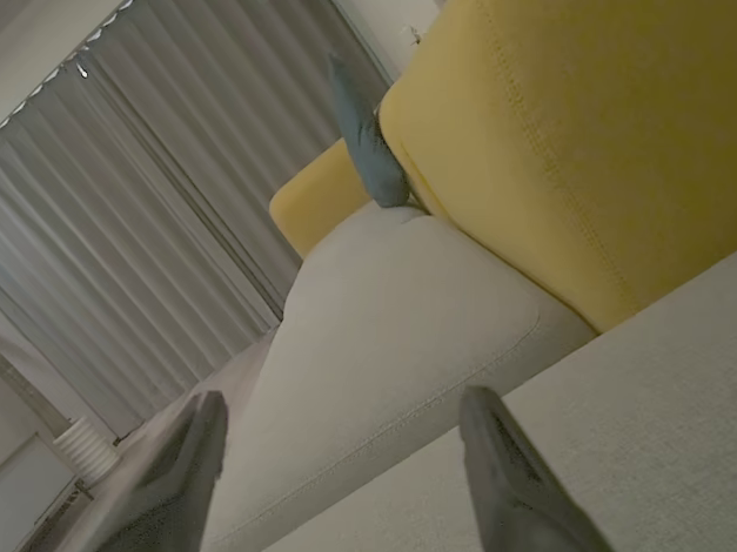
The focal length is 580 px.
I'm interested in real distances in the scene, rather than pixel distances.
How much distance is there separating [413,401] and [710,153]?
369 mm

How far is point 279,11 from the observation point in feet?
11.743

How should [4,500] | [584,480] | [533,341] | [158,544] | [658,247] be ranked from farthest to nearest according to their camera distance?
[4,500] > [533,341] > [658,247] > [584,480] > [158,544]

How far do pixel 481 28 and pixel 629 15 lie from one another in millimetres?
120

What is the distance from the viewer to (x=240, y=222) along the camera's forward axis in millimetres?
3779

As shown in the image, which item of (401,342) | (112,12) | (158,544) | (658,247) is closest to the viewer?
(158,544)

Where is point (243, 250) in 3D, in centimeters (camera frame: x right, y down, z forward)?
(-81.7, -16.1, 381.1)

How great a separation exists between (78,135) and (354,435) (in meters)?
3.642

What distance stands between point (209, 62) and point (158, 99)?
385mm

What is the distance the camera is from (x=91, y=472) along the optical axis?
319.7 cm

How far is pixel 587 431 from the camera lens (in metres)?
0.358

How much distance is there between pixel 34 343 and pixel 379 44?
2.978 meters

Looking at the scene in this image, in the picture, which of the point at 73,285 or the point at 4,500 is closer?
the point at 4,500

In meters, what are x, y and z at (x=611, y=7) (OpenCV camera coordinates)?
(0.197, -0.216, 0.514)

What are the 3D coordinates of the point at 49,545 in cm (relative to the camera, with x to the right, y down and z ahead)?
(-159.4, 133.8, 263.8)

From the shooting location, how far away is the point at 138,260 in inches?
149.42

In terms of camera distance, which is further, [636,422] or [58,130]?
[58,130]

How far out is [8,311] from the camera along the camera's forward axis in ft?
12.622

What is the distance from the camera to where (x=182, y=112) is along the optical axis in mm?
3662

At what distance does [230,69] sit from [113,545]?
386.0cm

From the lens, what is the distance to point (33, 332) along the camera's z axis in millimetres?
3878

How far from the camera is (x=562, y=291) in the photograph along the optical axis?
69.2 centimetres

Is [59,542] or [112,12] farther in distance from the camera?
[112,12]
